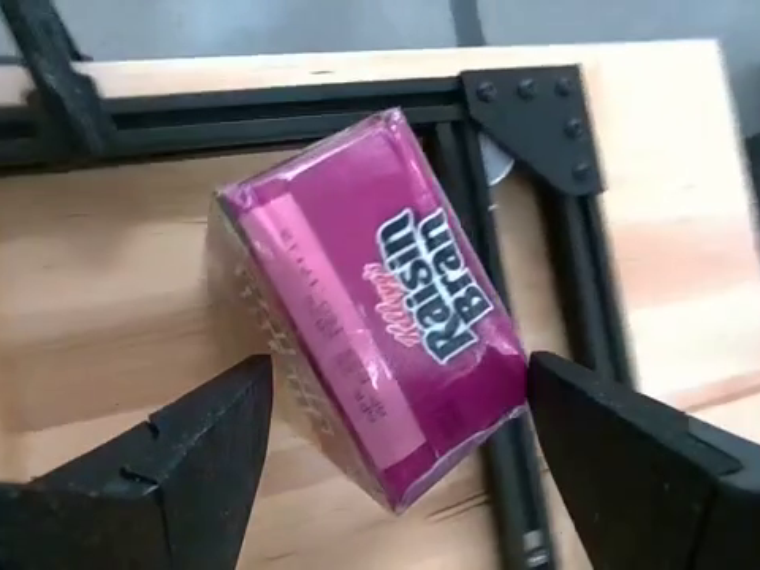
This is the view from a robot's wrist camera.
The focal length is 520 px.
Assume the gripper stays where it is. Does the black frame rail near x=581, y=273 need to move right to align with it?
No
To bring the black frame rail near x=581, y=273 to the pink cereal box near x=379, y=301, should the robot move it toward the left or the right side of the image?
left
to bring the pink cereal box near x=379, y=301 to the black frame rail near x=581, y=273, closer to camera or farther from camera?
farther
